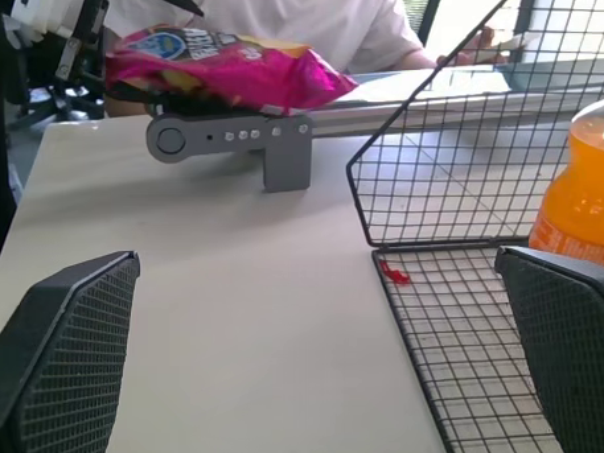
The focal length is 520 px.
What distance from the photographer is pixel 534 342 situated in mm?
90

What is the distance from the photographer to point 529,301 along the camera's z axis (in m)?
0.093

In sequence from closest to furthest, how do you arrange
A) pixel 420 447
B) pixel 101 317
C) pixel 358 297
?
pixel 101 317 < pixel 420 447 < pixel 358 297

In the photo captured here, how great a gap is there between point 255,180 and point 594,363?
450 millimetres

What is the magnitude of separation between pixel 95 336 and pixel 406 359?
0.877 feet

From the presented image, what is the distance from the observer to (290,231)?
435 millimetres

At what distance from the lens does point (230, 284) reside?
0.371m

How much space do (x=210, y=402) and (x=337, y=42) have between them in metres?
0.739

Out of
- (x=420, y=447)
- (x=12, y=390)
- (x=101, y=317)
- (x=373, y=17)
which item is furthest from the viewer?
(x=373, y=17)

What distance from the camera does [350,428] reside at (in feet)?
0.893

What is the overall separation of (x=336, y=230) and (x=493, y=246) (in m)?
0.126

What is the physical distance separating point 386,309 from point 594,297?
0.933 feet

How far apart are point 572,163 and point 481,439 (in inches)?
6.61

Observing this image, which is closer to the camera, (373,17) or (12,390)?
(12,390)

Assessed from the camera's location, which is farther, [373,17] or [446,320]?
[373,17]

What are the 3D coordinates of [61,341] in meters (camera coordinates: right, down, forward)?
(-0.031, 0.015, 0.064)

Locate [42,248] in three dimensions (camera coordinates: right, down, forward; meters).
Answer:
(-0.205, 0.018, 0.399)

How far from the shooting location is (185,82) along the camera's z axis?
0.417 m

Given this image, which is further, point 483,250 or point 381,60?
point 381,60

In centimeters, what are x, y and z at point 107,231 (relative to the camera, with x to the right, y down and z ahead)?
(-16.1, 0.4, 42.4)

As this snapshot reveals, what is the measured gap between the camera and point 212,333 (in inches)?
12.87

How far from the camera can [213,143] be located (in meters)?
0.447

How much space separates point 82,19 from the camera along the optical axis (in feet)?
1.279
